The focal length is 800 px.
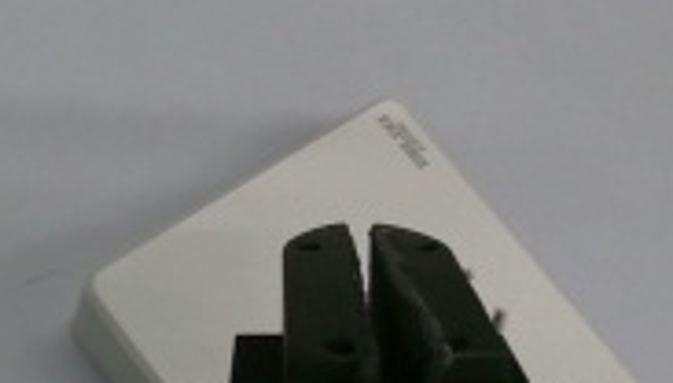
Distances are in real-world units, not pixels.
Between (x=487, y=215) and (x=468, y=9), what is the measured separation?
0.292 feet

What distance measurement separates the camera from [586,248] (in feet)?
0.712

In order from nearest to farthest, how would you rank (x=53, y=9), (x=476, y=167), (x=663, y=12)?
1. (x=53, y=9)
2. (x=476, y=167)
3. (x=663, y=12)

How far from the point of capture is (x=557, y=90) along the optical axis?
0.792 feet

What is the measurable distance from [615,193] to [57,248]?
0.499ft

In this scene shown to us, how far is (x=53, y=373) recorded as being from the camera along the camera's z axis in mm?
155

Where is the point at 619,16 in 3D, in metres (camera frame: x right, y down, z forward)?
(0.090, -0.055, 0.267)

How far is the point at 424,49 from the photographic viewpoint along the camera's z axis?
0.761 feet

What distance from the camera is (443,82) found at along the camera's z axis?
22.8 centimetres

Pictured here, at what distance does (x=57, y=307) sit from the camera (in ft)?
0.532

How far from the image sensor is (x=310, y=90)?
0.212 meters

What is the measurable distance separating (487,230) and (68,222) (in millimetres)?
92

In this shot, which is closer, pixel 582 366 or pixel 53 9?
pixel 582 366

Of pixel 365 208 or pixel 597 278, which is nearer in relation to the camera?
pixel 365 208

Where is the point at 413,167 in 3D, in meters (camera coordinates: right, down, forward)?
(0.017, -0.005, 0.179)

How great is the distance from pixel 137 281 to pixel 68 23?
3.21 inches

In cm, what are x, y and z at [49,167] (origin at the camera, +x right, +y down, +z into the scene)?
(-6.4, -0.5, 17.7)

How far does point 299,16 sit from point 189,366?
11.4 cm

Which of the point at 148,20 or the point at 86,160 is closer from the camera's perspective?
the point at 86,160

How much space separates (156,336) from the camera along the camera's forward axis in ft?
0.464

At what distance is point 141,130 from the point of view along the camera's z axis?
0.189m

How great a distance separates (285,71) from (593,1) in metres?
0.113

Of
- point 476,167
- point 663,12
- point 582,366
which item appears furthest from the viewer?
point 663,12
